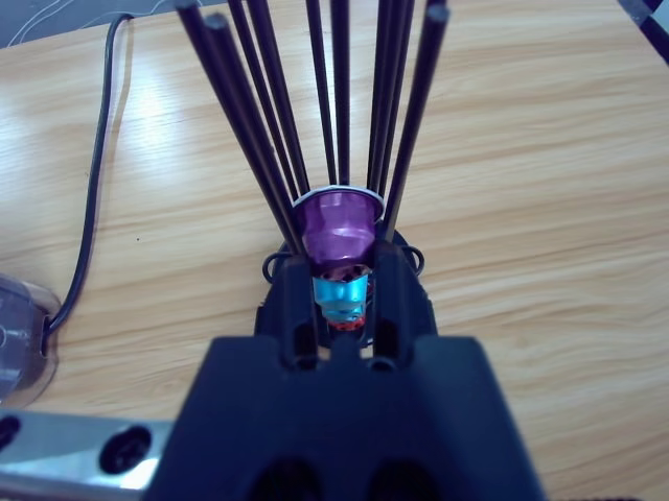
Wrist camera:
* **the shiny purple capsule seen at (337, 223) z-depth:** 4.2in
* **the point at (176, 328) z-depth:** 9.1in
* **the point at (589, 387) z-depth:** 8.4in
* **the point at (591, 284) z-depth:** 9.4in
